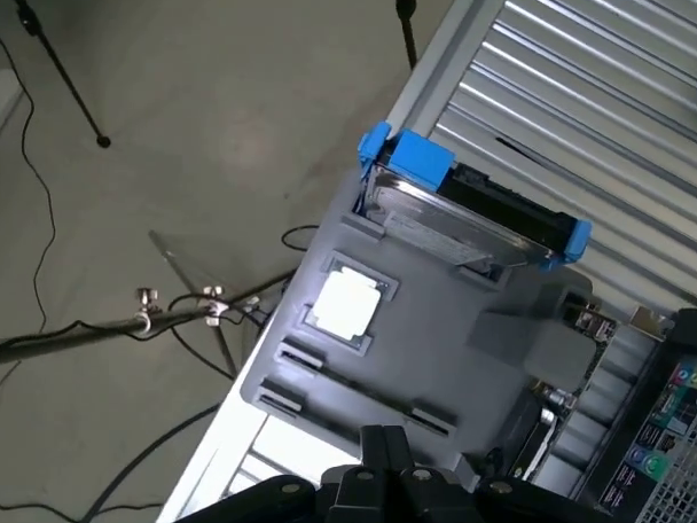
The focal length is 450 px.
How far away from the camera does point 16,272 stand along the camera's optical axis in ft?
4.03

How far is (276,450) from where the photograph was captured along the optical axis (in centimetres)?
35.6

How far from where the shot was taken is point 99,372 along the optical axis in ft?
3.97

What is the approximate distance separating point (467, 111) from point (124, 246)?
3.666 feet

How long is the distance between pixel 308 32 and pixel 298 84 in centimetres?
15.5

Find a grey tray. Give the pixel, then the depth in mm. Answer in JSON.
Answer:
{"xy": [439, 368], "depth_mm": 352}

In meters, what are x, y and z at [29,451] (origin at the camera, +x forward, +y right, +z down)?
(1.197, -0.866, 0.515)

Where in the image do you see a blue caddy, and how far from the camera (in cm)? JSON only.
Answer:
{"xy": [472, 213], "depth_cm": 21.3}

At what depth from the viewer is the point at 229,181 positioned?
1247 millimetres

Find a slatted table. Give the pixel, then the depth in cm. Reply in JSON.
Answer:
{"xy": [607, 92], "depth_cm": 37.6}

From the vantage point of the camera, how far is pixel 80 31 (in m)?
1.29

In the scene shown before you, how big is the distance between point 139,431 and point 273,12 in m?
1.23

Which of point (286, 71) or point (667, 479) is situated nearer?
point (667, 479)

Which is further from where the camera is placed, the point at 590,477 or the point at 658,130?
the point at 658,130

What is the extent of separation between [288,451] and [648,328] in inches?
10.45

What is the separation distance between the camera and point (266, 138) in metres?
1.26

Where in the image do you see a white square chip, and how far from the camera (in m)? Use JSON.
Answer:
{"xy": [347, 303], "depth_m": 0.342}

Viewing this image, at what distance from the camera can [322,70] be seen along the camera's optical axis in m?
1.28

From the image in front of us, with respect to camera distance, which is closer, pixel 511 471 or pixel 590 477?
pixel 511 471

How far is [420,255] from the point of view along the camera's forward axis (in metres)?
0.36

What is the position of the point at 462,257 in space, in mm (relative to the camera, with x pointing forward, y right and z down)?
(294, 74, -3)
